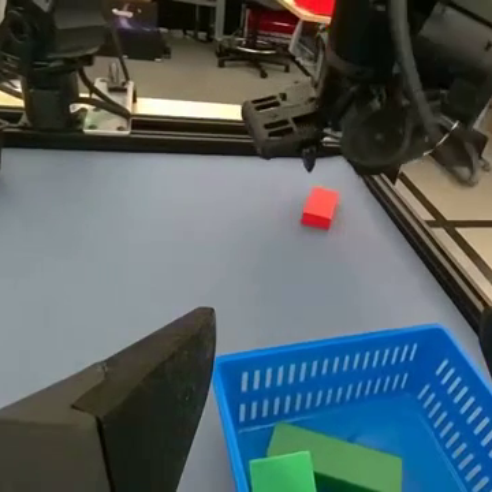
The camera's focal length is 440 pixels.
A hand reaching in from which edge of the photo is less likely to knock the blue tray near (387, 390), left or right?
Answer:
Left.
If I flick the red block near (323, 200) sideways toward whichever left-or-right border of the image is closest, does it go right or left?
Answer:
Right.
